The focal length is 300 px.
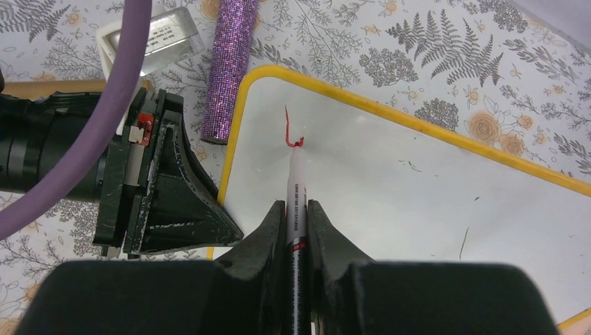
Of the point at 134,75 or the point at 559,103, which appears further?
the point at 559,103

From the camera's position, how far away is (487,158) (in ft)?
0.577

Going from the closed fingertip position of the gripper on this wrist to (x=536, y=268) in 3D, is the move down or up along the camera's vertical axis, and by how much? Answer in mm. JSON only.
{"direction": "down", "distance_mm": 50}

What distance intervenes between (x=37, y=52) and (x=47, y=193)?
0.360 metres

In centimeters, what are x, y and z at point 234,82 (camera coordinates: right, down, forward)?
(-6.6, -9.2, 31.2)

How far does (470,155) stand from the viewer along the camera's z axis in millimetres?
177

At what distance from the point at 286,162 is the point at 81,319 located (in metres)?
0.174

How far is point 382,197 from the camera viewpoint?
0.664ft

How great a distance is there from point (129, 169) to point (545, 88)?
482 millimetres

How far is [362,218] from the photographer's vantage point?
0.215m

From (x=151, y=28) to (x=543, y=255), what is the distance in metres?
0.280

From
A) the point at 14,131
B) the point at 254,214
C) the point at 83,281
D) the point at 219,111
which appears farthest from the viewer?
the point at 219,111

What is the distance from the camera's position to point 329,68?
1.190ft

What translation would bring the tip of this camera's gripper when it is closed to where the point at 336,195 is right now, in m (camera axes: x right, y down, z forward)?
(0.027, -0.001, 0.060)

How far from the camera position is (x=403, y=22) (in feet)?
1.259

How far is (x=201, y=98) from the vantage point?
343mm

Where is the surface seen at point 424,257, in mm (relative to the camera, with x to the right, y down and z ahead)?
(94, 65, 225)

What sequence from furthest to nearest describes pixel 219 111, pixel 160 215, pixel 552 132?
pixel 552 132 > pixel 219 111 > pixel 160 215

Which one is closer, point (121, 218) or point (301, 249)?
point (301, 249)

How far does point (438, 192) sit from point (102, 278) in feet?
0.637

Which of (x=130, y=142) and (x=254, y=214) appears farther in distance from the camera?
(x=254, y=214)

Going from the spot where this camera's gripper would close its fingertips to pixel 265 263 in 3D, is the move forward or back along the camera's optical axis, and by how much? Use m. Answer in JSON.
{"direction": "back", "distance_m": 0.075}

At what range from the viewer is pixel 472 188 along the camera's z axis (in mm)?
187

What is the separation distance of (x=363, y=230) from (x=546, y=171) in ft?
0.385

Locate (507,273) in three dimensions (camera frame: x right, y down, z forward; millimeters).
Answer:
(23, 11, 33)

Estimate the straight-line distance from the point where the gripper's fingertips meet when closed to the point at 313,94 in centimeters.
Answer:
6.9

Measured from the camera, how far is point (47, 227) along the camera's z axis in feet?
0.994
